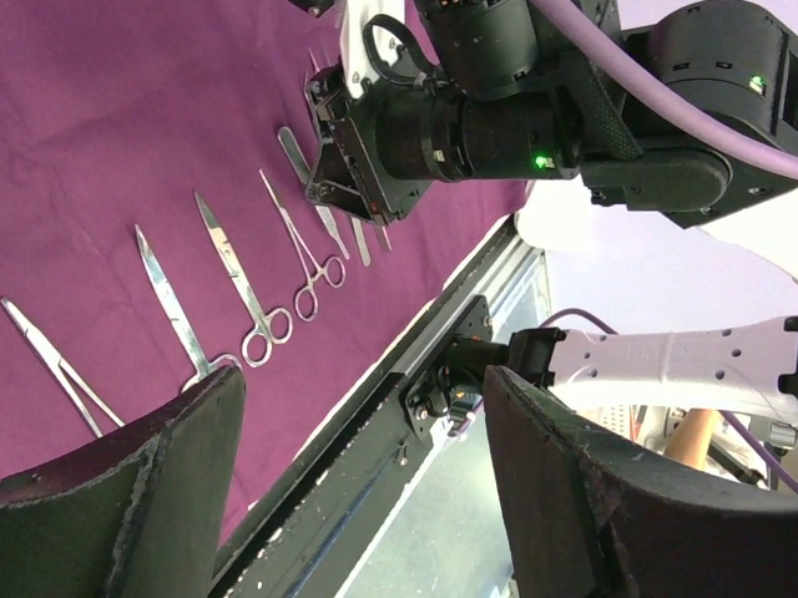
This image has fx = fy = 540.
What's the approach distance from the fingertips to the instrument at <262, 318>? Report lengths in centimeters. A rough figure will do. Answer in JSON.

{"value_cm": 17}

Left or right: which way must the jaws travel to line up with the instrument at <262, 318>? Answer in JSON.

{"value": "left"}

